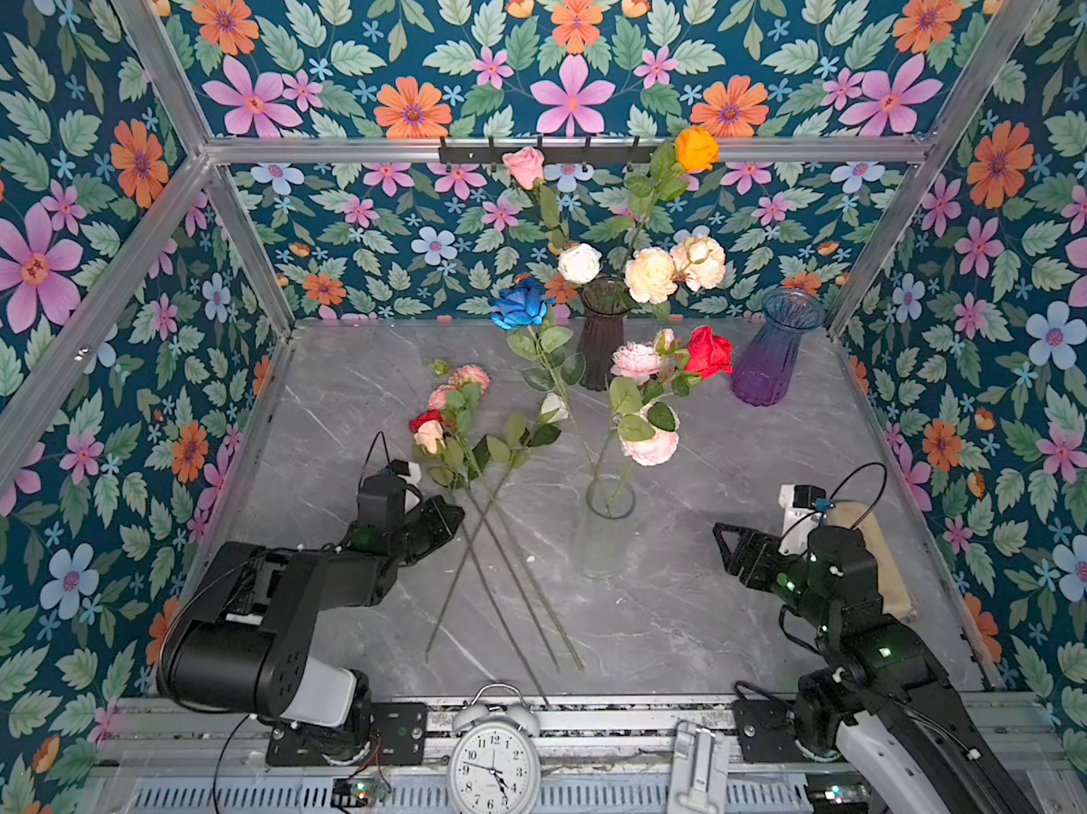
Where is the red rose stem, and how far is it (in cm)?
(709, 354), 59.5 cm
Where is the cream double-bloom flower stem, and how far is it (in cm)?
(653, 274), 77.6 cm
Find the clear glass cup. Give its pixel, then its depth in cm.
(609, 506), 79.2 cm
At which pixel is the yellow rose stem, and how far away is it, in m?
(696, 148), 0.861 m
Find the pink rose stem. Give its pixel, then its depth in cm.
(525, 165), 84.5 cm
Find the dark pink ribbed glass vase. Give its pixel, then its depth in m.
(602, 301), 0.930 m
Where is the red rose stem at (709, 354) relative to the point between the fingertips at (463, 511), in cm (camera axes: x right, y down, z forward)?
29.5, -24.3, -34.4
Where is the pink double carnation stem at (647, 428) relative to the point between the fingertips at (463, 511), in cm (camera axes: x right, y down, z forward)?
24.0, -16.3, -29.9
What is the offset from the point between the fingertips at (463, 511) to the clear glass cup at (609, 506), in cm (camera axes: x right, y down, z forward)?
21.9, -4.2, -14.6
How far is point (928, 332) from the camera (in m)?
0.988
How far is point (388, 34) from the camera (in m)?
0.819
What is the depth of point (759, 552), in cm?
70.8
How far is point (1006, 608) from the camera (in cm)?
82.4
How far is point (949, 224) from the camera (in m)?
0.938
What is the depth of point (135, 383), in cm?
81.5
